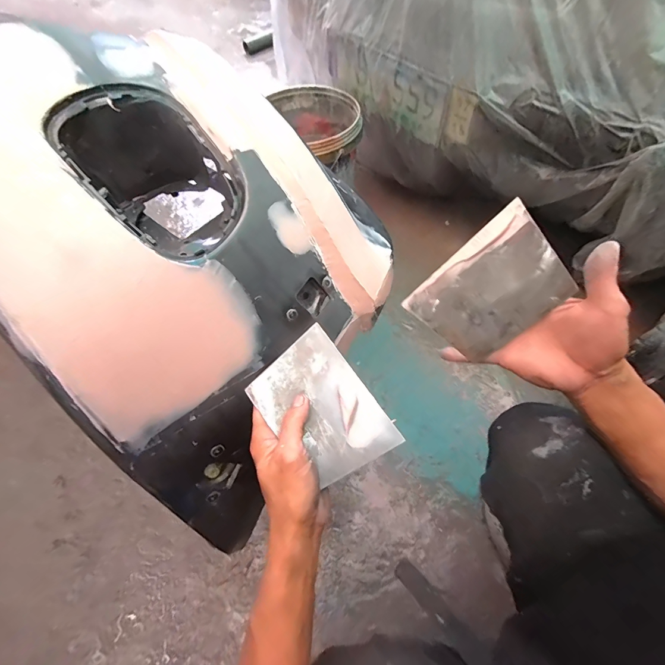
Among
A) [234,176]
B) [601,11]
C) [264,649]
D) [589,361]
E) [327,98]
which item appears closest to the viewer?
[264,649]

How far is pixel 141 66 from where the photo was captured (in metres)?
0.358

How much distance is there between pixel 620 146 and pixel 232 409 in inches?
31.43

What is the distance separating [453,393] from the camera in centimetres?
83.8

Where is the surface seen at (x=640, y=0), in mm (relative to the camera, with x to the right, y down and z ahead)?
(469, -504, 517)

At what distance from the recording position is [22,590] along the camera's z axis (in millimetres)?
615

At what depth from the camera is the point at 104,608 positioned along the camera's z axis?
0.633 m

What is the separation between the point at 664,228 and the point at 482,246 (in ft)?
2.011

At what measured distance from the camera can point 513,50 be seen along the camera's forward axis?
2.158ft

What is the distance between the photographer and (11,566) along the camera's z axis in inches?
24.73

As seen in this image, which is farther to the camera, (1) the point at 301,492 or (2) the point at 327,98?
(2) the point at 327,98

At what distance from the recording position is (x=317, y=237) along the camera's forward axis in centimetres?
40.0

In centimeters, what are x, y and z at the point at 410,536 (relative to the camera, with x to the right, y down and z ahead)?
(15.0, 39.4, 65.6)

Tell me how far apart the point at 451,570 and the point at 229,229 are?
69.1cm

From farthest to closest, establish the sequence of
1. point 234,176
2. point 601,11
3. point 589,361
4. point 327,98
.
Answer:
point 327,98 > point 601,11 > point 234,176 > point 589,361

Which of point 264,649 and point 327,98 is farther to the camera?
point 327,98

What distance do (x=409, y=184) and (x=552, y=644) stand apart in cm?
111.2

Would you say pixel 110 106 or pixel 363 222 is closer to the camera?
pixel 110 106

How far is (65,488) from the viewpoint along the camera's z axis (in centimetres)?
76.9

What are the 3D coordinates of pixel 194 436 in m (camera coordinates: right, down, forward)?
(-0.144, 0.109, 0.355)

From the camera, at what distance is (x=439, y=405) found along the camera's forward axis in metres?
0.832

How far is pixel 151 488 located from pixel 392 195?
1100 mm

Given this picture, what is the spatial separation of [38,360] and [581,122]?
35.48 inches
